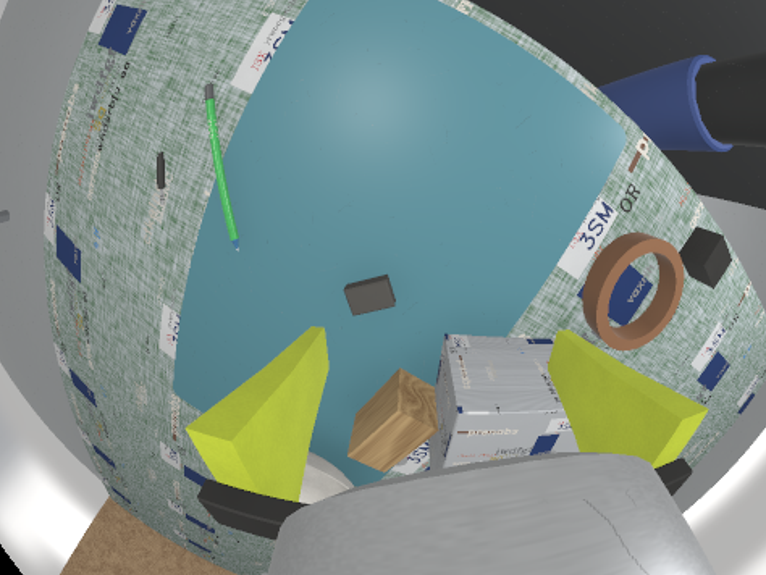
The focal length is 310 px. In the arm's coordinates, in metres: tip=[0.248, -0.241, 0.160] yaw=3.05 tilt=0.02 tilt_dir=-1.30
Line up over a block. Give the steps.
Block: at (370, 294)
Where the gripper would land: (428, 258)
Offset right in the image ≈ -0.038 m
Offset up in the image ≈ -0.023 m
Image right, in the arm's axes = (cos(yaw), sin(yaw)) = (cos(3.05), sin(3.05)) = (-0.996, 0.091)
Image up, in the arm's axes = (-sin(yaw), cos(yaw)) = (-0.091, -0.996)
Move = offset right × image right + offset up × image up = -0.038 × (-0.996, 0.091) + (-0.023) × (-0.091, -0.996) = (0.040, 0.019) m
Goal = tip + move = (0.248, -0.241) + (0.040, 0.019) = (0.288, -0.222) m
Distance to move = √(0.040² + 0.019²) = 0.044 m
Lined up before the move (within 0.02 m)? 0.044 ≥ 0.02, so no
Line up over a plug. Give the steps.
Plug: at (160, 175)
Where the gripper would land: (428, 258)
Offset right in the image ≈ -0.218 m
Offset up in the image ≈ 0.064 m
Image right, in the arm's axes = (cos(yaw), sin(yaw)) = (cos(3.05), sin(3.05)) = (-0.996, 0.091)
Image up, in the arm's axes = (-sin(yaw), cos(yaw)) = (-0.091, -0.996)
Move = offset right × image right + offset up × image up = -0.218 × (-0.996, 0.091) + 0.064 × (-0.091, -0.996) = (0.211, -0.084) m
Goal = tip + move = (0.248, -0.241) + (0.211, -0.084) = (0.459, -0.325) m
Distance to move = √(0.211² + (-0.084)²) = 0.227 m
Lined up before the move (within 0.02 m)? 0.227 ≥ 0.02, so no
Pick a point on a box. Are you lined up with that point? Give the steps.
Box: at (496, 401)
Where the gripper would land: (428, 258)
Offset right in the image ≈ 0.039 m
Offset up in the image ≈ -0.061 m
Image right, in the arm's axes = (cos(yaw), sin(yaw)) = (cos(3.05), sin(3.05)) = (-0.996, 0.091)
Image up, in the arm's axes = (-sin(yaw), cos(yaw)) = (-0.091, -0.996)
Move = offset right × image right + offset up × image up = 0.039 × (-0.996, 0.091) + (-0.061) × (-0.091, -0.996) = (-0.033, 0.064) m
Goal = tip + move = (0.248, -0.241) + (-0.033, 0.064) = (0.215, -0.177) m
Distance to move = √((-0.033)² + 0.064²) = 0.072 m
Lined up (within 0.02 m)? 0.072 ≥ 0.02, so no
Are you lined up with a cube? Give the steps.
Cube: at (705, 256)
Where the gripper would land: (428, 258)
Offset right in the image ≈ 0.237 m
Offset up in the image ≈ 0.018 m
Image right, in the arm's axes = (cos(yaw), sin(yaw)) = (cos(3.05), sin(3.05)) = (-0.996, 0.091)
Image up, in the arm's axes = (-sin(yaw), cos(yaw)) = (-0.091, -0.996)
Move = offset right × image right + offset up × image up = 0.237 × (-0.996, 0.091) + 0.018 × (-0.091, -0.996) = (-0.238, 0.004) m
Goal = tip + move = (0.248, -0.241) + (-0.238, 0.004) = (0.010, -0.237) m
Distance to move = √((-0.238)² + 0.004²) = 0.238 m
Lined up (within 0.02 m)? 0.238 ≥ 0.02, so no
